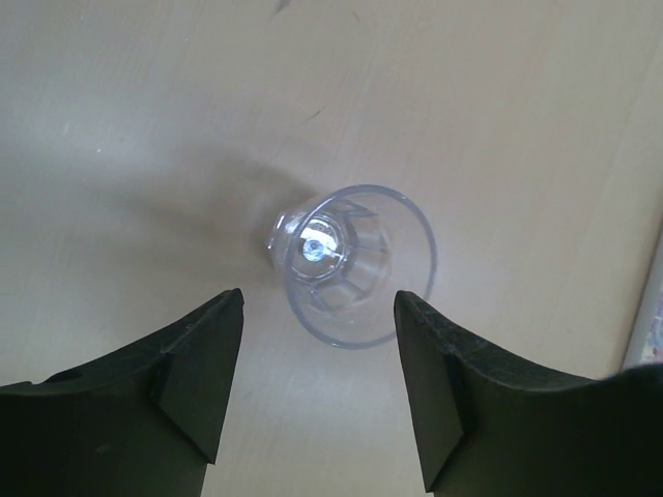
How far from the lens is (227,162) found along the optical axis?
19.8 centimetres

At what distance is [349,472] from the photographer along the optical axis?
0.251 meters

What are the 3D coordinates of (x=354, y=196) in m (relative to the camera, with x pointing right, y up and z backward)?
(0.011, 0.032, -0.224)

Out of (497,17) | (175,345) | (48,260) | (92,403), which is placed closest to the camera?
(92,403)

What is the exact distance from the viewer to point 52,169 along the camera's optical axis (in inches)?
6.81

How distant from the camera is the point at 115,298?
0.622ft

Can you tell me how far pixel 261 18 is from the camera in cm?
19.3

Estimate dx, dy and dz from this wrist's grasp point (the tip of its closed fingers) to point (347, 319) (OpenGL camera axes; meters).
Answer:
(0.013, -0.021, -0.085)

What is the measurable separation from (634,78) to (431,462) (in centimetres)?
32.0

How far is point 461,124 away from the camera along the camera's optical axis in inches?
9.51

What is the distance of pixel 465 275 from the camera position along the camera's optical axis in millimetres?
259

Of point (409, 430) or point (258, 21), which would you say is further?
point (409, 430)

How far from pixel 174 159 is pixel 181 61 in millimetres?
45

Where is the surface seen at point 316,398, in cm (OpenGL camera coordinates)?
(-1.0, -8.4, -23.5)

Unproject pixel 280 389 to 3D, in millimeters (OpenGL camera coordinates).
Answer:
(-30, -76, -226)

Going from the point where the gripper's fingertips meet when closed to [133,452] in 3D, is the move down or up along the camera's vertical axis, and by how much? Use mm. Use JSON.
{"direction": "down", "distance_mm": 19}

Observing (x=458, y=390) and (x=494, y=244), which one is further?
(x=494, y=244)

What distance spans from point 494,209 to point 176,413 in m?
0.228

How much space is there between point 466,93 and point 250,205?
0.145 meters

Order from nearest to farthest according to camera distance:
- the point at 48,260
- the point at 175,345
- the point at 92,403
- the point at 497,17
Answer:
the point at 92,403
the point at 175,345
the point at 48,260
the point at 497,17

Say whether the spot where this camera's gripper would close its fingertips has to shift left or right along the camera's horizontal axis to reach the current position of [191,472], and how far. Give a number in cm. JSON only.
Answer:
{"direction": "left", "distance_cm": 2.9}

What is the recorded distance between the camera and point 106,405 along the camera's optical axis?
0.063 m

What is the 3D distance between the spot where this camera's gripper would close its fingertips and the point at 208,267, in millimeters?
79

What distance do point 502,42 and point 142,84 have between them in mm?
205

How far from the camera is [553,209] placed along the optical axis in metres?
0.278

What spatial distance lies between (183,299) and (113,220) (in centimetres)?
4.9

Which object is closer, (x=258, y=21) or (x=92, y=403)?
(x=92, y=403)
